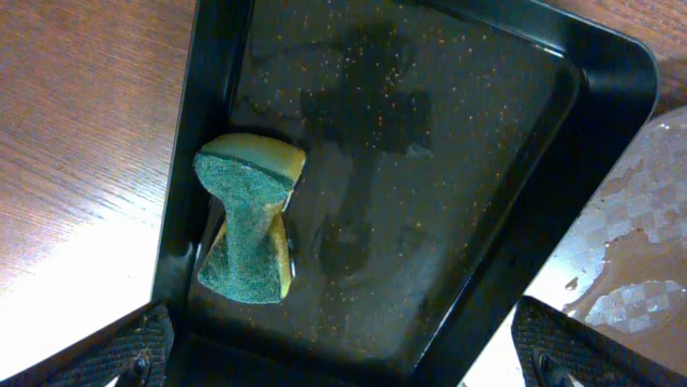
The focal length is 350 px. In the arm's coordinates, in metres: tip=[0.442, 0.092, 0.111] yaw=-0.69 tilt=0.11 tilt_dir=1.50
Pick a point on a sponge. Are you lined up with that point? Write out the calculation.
Sponge: at (247, 165)
Spot straight below the gripper: (356, 179)
Gap right in the image ≈ -0.052 m
Gap up in the image ≈ 0.018 m
Image right, in the arm's axes = (cos(yaw), sin(yaw)) = (cos(-0.69), sin(-0.69)) = (0.771, -0.637)
Image up, in the arm's axes = (-sin(yaw), cos(yaw)) = (0.637, 0.771)
Move = gap right × image right + gap up × image up = -0.052 × (0.771, -0.637) + 0.018 × (0.637, 0.771) = (-0.029, 0.047) m
Target = tip + move = (0.442, 0.092) + (-0.029, 0.047) = (0.413, 0.139) m
Length of the move = √((-0.029)² + 0.047²) = 0.055 m
Lined up (within 0.02 m)? 0.055 ≥ 0.02, so no
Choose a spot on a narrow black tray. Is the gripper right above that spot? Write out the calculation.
Narrow black tray: at (427, 226)
Spot straight below the gripper: (356, 179)
Gap right in the image ≈ 0.045 m
Gap up in the image ≈ -0.029 m
Image right, in the arm's axes = (cos(yaw), sin(yaw)) = (cos(-0.69), sin(-0.69)) = (0.771, -0.637)
Image up, in the arm's axes = (-sin(yaw), cos(yaw)) = (0.637, 0.771)
Move = gap right × image right + gap up × image up = 0.045 × (0.771, -0.637) + (-0.029) × (0.637, 0.771) = (0.016, -0.051) m
Target = tip + move = (0.442, 0.092) + (0.016, -0.051) = (0.458, 0.041) m
Length of the move = √(0.016² + (-0.051)²) = 0.053 m
Lined up (within 0.02 m)? 0.053 ≥ 0.02, so no
